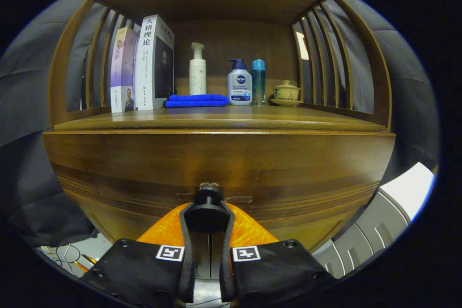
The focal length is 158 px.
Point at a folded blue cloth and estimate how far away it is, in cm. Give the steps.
Position in the image: (196, 101)
Edges: (165, 101), (228, 99)
Span in the image = √((228 - 165)² + (101 - 99)²) = 63 px
Physical span ≈ 13.4 cm
Distance = focal length × physical span / span in the image = 158 × 13.4 / 63 = 33.6 cm
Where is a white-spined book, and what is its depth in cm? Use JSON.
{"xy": [153, 62], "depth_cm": 27.0}
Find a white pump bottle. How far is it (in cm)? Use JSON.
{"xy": [197, 70], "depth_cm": 35.2}
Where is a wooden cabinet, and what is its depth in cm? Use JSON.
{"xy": [139, 155], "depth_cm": 15.3}
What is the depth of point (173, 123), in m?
0.15
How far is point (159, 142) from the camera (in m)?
0.15
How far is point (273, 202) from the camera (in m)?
0.16
